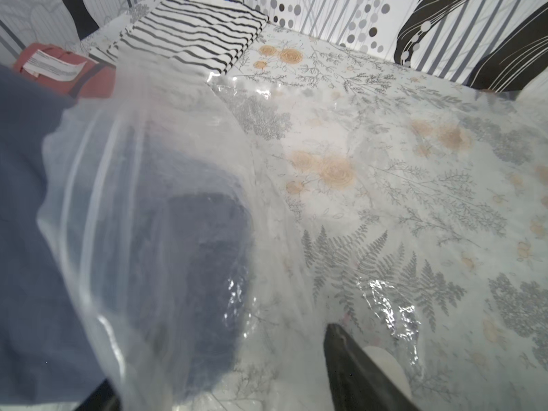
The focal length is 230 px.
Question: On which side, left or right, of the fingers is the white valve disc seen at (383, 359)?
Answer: Right

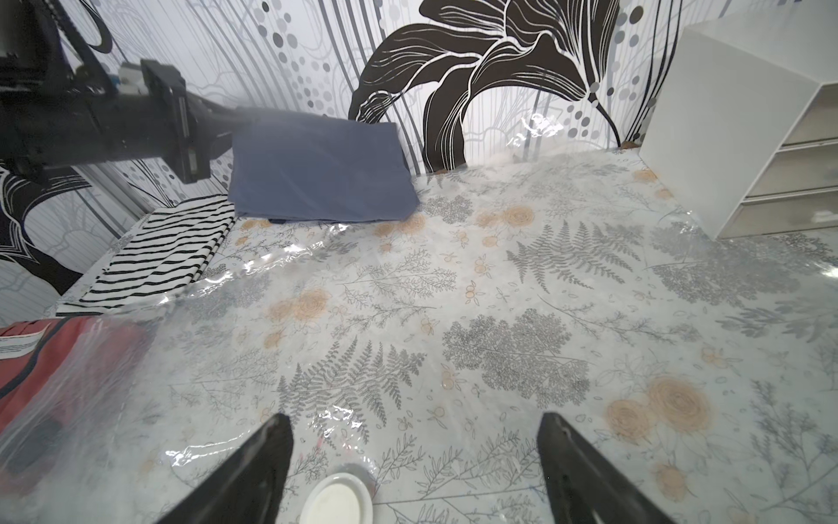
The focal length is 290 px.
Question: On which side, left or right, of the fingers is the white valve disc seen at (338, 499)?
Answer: Left

